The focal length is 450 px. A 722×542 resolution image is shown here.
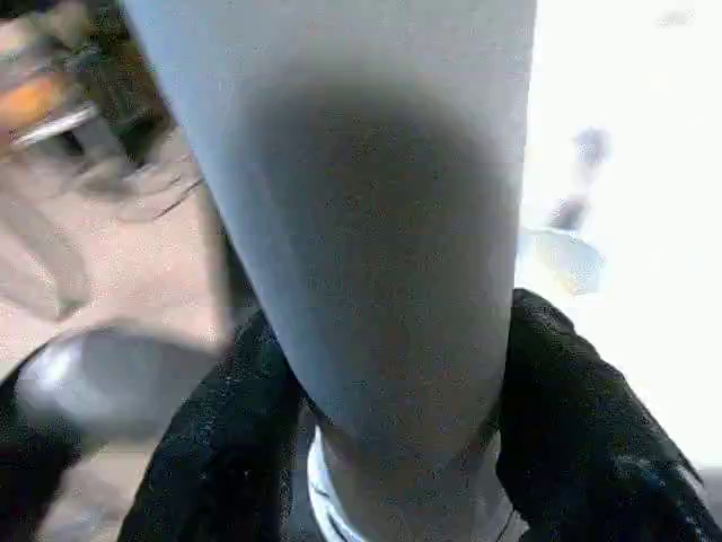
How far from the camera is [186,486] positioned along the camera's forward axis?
0.059 meters

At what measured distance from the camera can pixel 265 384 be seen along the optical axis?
0.244ft

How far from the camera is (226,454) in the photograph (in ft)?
0.207

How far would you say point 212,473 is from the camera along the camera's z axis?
0.061 m

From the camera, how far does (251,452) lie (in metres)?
0.066

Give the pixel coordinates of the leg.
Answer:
(372,226)

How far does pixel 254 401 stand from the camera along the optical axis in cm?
7.1

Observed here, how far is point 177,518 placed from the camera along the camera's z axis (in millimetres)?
56
